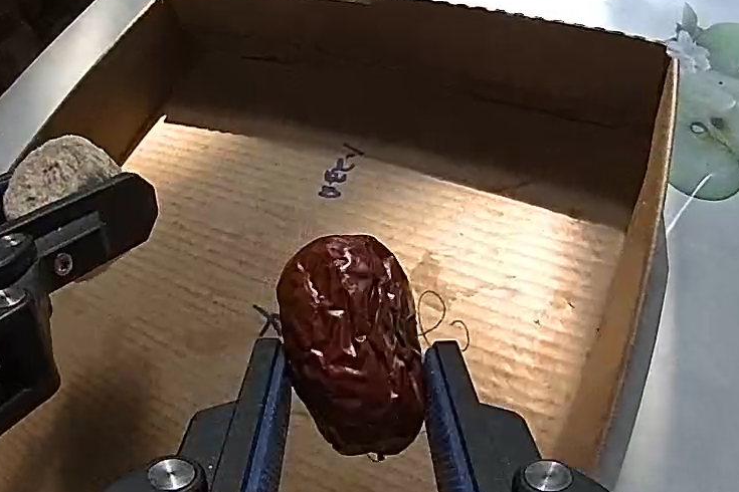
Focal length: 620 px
<question>Seen from the wrist camera, is moving the box @ (420,21) toward the cake a move to the right or to the left?
A: left
B: right</question>
<answer>A: left</answer>
<question>On screen, relative to the box @ (420,21), is the wrinkled dark red date up or down?
A: down
B: up</question>
<answer>A: down</answer>
<question>would the box @ (420,21) travel farther from the camera or closer to it on its way to the wrinkled dark red date?
A: farther
B: closer</question>
<answer>B: closer</answer>
